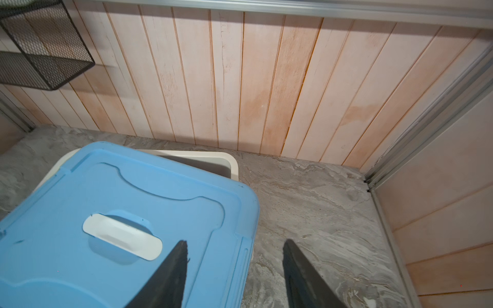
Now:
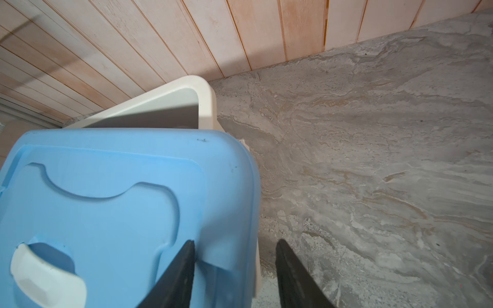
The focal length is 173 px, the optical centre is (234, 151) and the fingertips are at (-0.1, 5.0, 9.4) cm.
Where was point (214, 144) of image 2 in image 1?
[247, 190]
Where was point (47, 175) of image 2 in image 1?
[121, 174]
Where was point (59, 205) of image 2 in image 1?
[135, 195]
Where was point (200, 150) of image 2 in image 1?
[240, 191]
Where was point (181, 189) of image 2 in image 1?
[227, 206]
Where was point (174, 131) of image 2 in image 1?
[223, 177]
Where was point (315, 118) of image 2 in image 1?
[271, 193]
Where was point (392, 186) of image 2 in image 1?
[305, 241]
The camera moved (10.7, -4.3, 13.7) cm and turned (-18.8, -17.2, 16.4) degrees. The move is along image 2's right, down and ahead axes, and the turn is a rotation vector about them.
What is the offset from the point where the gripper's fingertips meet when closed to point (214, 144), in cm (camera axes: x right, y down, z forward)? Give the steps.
Same point in image 1: (247, 190)
Lens distortion: small
With the camera's turn undone = (247, 190) rotated by (18.8, 17.2, -16.4) degrees = (304, 120)
Parallax in x = 304 − 214 = 90 px
Pixels from centre = 304 − 234 = 70 px
Depth = (focal length × move right − pixels from centre × move ahead) ÷ parallax = (173 × 10.7 − 70 × 13.7) ÷ 90 = (1851.1 − 959) ÷ 90 = 892.1 ÷ 90 = 9.9 cm
Right of the camera = (x − centre x) × depth ÷ focal length = (214 − 234) × 9.9 ÷ 173 = -1.1 cm
Down from the camera = (y − centre y) × depth ÷ focal length = (144 − 151) × 9.9 ÷ 173 = -0.4 cm
From the fingertips = (right, down, depth) − fingertips = (-1.1, -0.4, 9.9) − (-0.1, 5.0, 9.4) = (-1.0, -5.4, 0.5) cm
Is that point where the fingertips would close? no
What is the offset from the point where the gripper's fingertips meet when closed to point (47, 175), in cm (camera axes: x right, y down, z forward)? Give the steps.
Same point in image 1: (121, 174)
Lens distortion: small
With the camera's turn undone = (121, 174) rotated by (18.8, 17.2, -16.4) degrees = (187, 138)
Parallax in x = 187 − 47 = 140 px
Pixels from centre = 187 − 234 = -47 px
Depth = (focal length × move right − pixels from centre × move ahead) ÷ parallax = (173 × 10.7 − (-47) × 13.7) ÷ 140 = (1851.1 − (-643.9)) ÷ 140 = 2495 ÷ 140 = 17.8 cm
Right of the camera ≈ -19.4 cm
Down from the camera ≈ 2.3 cm
From the fingertips = (right, down, depth) − fingertips = (-19.4, 2.3, 17.8) − (-0.1, 5.0, 9.4) = (-19.3, -2.7, 8.4) cm
Is that point where the fingertips would close? no
